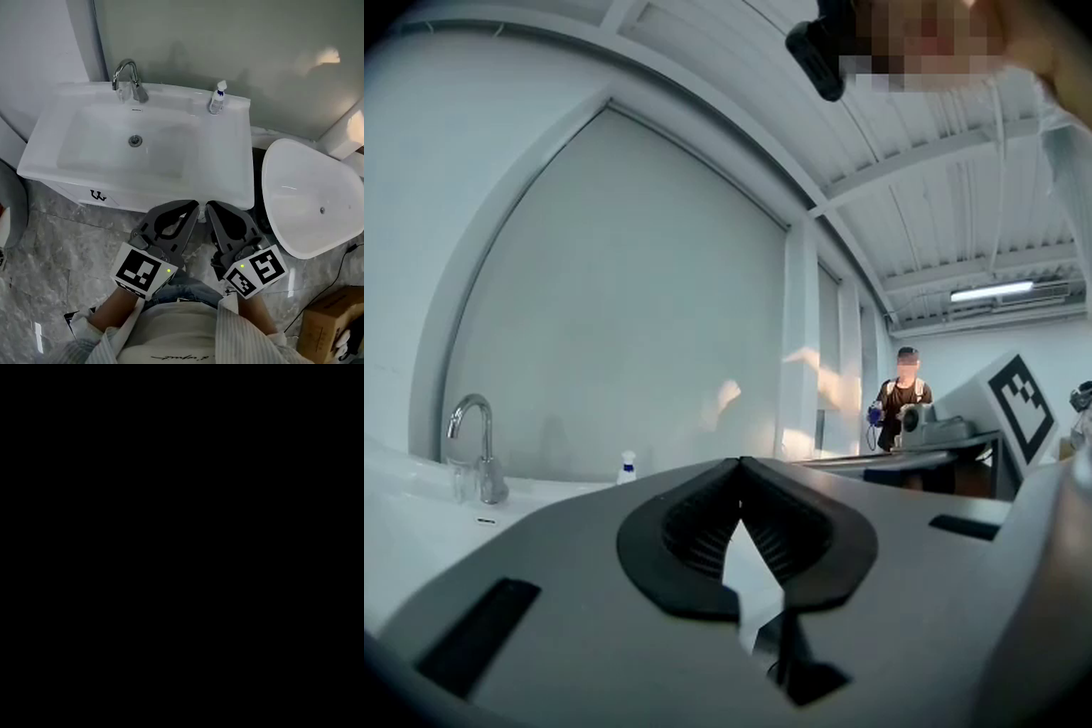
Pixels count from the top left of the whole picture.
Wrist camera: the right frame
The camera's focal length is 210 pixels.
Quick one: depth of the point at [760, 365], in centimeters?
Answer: Around 124.8 centimeters
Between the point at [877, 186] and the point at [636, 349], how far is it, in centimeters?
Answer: Around 197.9 centimeters
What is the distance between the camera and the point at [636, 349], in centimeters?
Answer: Around 79.3 centimeters
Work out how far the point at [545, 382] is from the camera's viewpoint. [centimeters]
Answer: Around 57.8 centimeters
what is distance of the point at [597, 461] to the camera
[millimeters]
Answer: Around 657 millimeters
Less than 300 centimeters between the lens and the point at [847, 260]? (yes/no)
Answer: Yes
